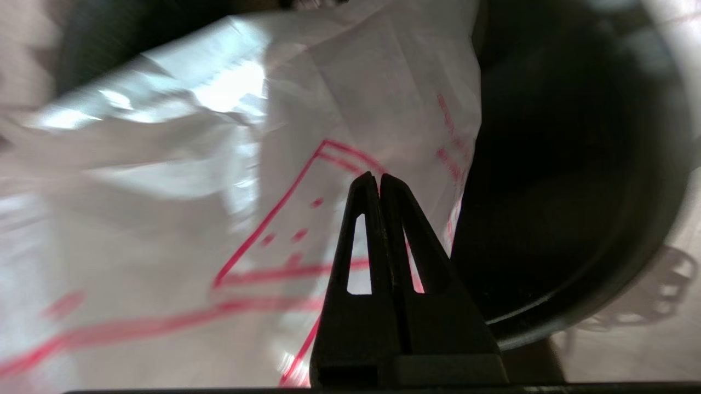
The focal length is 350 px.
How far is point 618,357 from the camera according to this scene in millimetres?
732

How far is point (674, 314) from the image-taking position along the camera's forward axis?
0.611 m

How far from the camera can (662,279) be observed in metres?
0.552

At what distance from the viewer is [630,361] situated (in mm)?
735

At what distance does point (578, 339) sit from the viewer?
2.314ft

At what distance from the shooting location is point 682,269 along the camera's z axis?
53.0 cm

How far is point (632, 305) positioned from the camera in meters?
0.610

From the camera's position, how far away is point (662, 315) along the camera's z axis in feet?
2.027

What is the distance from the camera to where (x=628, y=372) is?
29.67 inches
